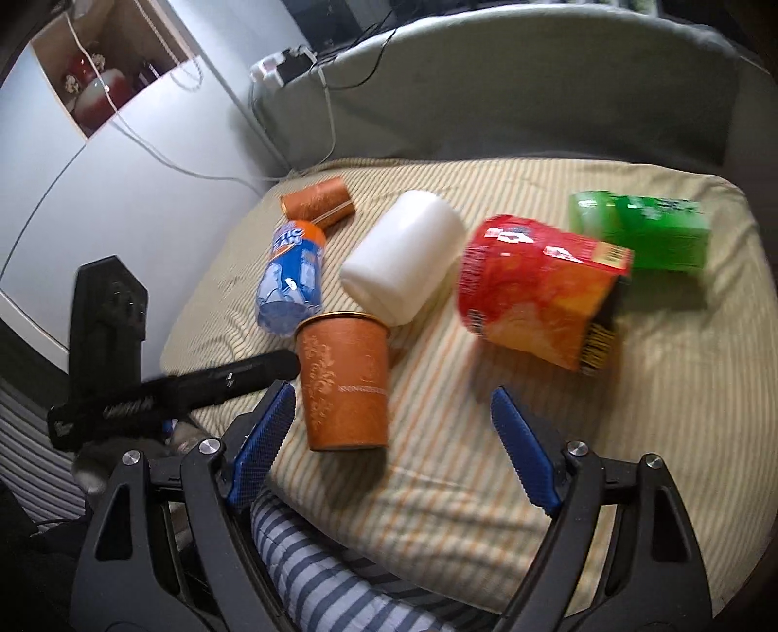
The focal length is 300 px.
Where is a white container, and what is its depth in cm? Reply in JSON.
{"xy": [409, 251], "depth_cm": 21.5}
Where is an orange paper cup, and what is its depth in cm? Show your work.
Position in the image: (341, 347)
Opposite edges: (301, 381), (387, 381)
Span in pixels = 387 - 301 = 86 px
True span ≈ 5.6 cm
Depth = focal length × true span / span in pixels = 300 × 5.6 / 86 = 19.5 cm
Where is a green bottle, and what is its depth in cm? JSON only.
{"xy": [641, 227], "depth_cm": 14.7}
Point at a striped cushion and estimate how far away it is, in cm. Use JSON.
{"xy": [444, 514], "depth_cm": 15.3}
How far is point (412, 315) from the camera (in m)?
0.23
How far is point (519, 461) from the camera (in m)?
0.08
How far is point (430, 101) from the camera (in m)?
0.36
